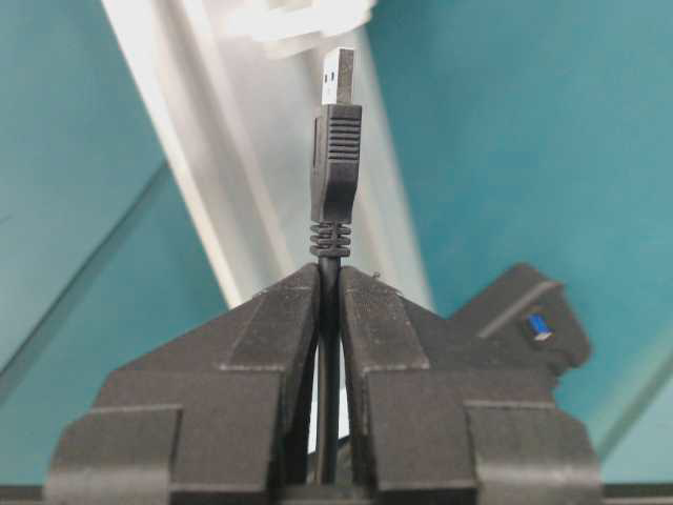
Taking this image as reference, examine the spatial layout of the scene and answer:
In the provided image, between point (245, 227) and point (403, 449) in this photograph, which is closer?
point (403, 449)

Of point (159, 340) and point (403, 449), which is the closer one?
point (403, 449)

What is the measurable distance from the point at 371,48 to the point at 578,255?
0.394 ft

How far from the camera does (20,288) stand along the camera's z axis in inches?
8.27

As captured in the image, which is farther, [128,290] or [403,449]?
[128,290]

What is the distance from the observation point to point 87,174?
0.204 metres

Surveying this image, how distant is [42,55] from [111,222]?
0.052m

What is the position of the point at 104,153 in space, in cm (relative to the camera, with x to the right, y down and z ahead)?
(-6.8, -3.3, 20.4)

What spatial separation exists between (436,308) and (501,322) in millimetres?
25

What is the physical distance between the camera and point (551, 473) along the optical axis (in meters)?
0.068

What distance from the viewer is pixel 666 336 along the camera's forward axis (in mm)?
300

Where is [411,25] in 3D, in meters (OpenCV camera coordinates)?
(0.025, -0.076, 0.220)

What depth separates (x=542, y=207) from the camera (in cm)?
25.9

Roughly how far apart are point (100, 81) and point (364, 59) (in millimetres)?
81

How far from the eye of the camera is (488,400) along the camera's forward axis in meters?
0.077

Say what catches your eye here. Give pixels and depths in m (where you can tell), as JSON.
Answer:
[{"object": "black USB hub", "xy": [526, 317], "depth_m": 0.249}, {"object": "dark USB cable", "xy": [331, 368]}]

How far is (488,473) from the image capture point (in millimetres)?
68

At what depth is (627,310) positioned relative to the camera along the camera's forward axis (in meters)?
0.289
